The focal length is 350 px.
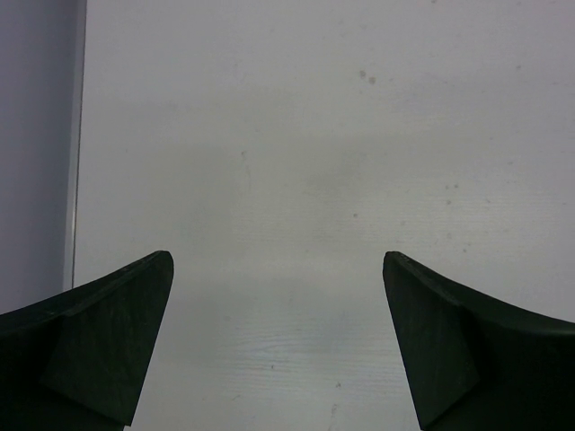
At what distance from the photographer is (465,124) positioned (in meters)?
0.318

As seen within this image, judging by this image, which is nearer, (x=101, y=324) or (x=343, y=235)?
(x=101, y=324)

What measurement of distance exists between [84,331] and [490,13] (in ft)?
1.328

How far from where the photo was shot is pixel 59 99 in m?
0.385

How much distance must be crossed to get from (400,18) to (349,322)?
0.961 feet

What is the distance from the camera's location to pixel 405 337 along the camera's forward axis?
0.121m

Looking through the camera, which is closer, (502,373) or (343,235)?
(502,373)

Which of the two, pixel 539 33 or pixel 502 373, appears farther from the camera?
pixel 539 33

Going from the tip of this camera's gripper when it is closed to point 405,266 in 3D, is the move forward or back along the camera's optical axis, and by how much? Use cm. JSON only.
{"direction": "back", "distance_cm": 2.8}

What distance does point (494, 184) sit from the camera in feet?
1.016

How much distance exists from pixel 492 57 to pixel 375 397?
326 millimetres

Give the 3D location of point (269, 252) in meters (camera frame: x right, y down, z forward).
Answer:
(-0.019, 0.031, 0.330)

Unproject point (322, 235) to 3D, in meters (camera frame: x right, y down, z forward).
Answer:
(0.031, 0.014, 0.325)

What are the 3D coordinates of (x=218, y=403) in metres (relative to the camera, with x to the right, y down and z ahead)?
(-0.066, 0.170, 0.322)

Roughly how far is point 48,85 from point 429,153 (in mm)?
404

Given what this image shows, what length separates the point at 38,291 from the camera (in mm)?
358

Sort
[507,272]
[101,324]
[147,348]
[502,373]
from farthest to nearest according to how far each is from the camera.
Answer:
1. [507,272]
2. [147,348]
3. [101,324]
4. [502,373]

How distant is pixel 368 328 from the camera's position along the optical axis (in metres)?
0.311

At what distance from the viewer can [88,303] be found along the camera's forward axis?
9.0 cm

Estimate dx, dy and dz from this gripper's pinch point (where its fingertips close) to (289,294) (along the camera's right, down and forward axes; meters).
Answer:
(0.006, 0.052, 0.174)

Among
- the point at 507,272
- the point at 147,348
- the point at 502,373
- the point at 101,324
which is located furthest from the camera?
the point at 507,272

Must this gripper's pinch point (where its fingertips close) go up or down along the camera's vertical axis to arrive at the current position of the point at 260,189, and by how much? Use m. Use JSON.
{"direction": "up", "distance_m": 0.045}

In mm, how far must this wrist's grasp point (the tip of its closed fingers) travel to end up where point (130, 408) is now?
74

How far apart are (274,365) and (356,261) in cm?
12.1

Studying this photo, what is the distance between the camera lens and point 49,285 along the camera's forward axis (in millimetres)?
365

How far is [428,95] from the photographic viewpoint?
325mm

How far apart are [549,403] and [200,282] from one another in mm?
307
